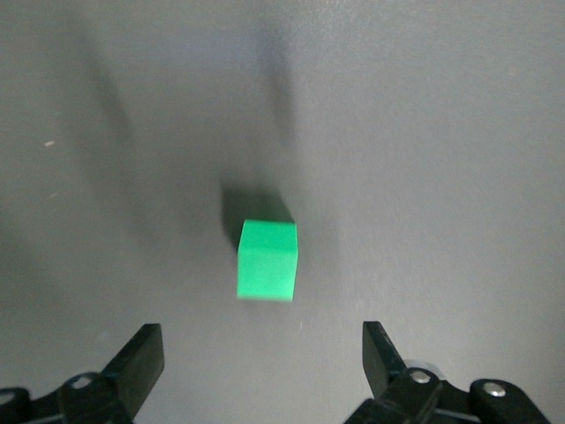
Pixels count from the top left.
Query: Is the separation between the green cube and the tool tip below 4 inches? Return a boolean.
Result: True
